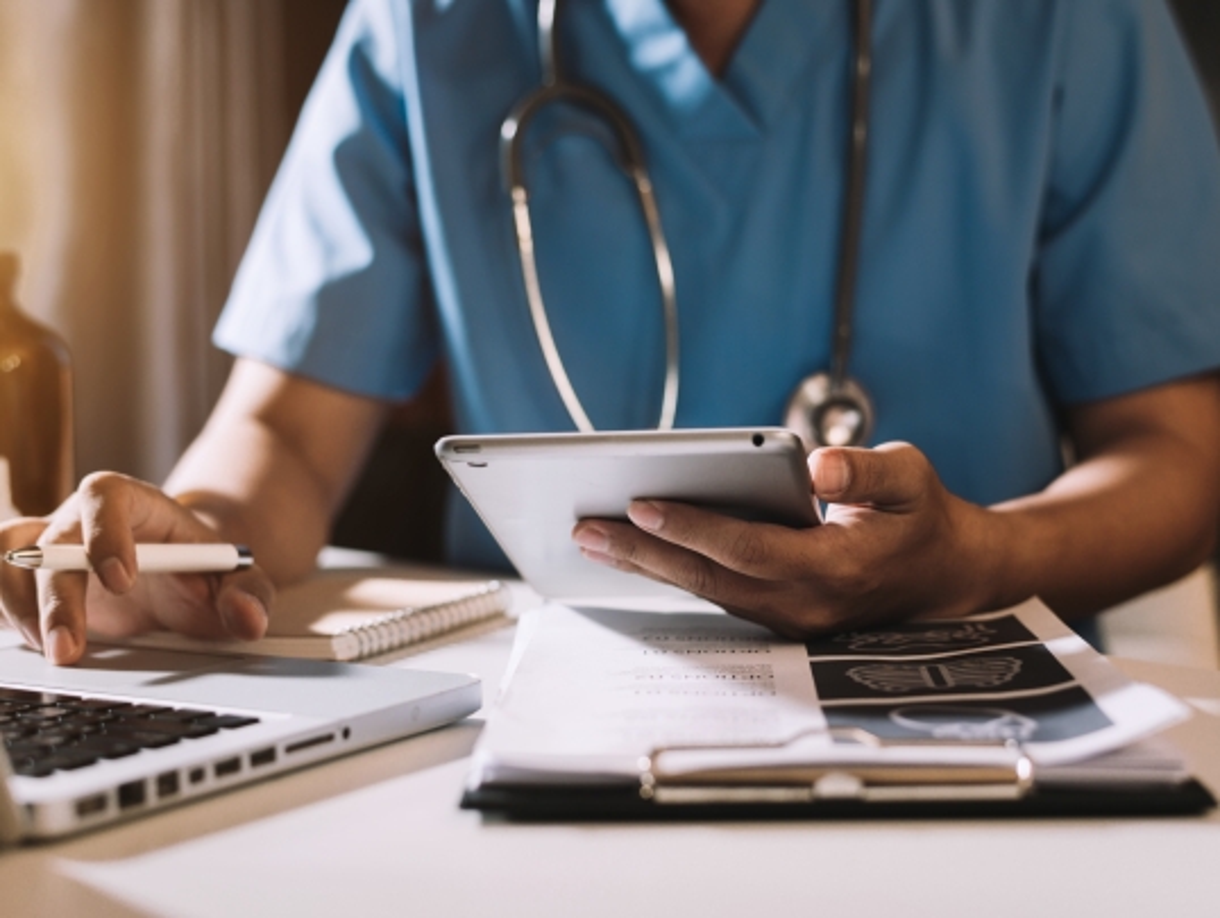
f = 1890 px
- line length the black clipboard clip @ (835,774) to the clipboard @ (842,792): 0.006 m
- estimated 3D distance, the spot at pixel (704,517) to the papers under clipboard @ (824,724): 0.114 m
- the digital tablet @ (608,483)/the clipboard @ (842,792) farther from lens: The digital tablet
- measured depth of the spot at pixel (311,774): 0.620 m
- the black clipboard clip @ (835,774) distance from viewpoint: 0.563 m
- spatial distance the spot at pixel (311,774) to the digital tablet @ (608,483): 0.149 m
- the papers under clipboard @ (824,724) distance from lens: 0.593 m
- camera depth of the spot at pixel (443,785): 0.610 m
